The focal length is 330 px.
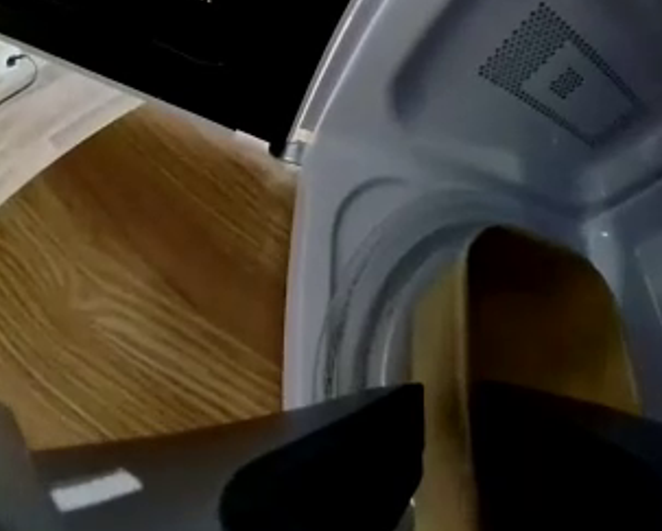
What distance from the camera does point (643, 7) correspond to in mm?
75

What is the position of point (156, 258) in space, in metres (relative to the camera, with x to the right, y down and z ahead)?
(-0.092, -0.002, 0.179)

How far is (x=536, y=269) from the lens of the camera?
125 millimetres

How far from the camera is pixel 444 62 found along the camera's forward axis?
0.463ft

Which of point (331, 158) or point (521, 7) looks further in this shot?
point (331, 158)

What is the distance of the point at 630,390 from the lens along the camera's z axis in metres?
0.106

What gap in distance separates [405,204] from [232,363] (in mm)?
123

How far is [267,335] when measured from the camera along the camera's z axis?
183mm

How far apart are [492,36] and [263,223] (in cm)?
16.4

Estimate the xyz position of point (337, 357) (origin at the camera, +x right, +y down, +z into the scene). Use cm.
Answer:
(0.2, 3.8, 14.0)

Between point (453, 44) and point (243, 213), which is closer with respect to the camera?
point (453, 44)

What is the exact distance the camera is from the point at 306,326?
150 millimetres

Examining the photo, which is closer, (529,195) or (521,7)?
(521,7)

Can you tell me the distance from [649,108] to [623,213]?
106 mm

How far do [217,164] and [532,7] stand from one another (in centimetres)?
19.8

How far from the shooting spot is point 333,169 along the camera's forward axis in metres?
0.174

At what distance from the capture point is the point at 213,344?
0.175 meters

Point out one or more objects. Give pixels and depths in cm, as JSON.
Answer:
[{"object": "brown container", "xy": [540, 315], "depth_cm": 12.8}]
